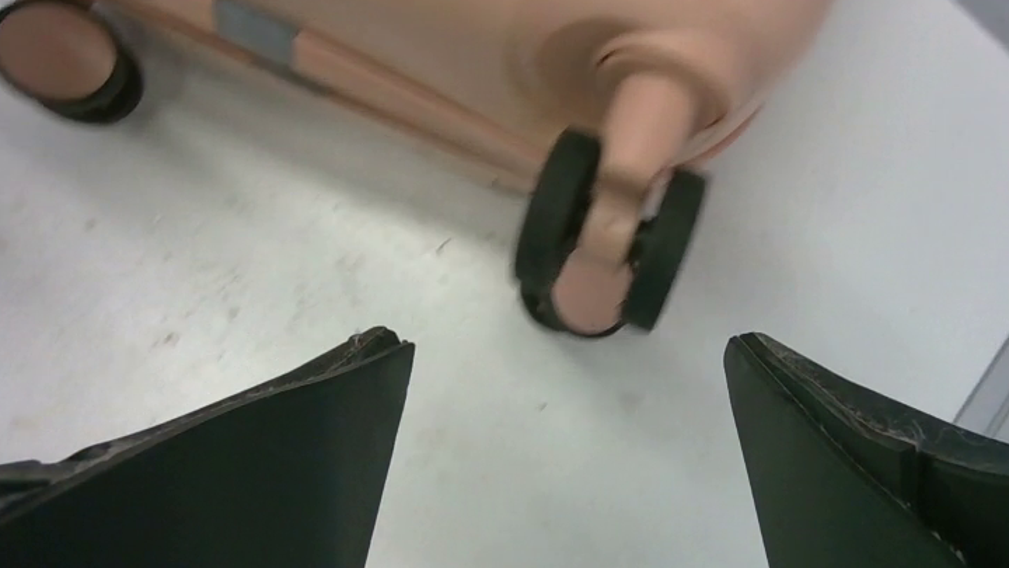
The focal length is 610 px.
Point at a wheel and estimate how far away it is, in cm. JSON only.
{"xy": [59, 56], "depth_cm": 29.4}
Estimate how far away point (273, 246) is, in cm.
34.8
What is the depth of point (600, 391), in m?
0.367
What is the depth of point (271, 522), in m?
0.085
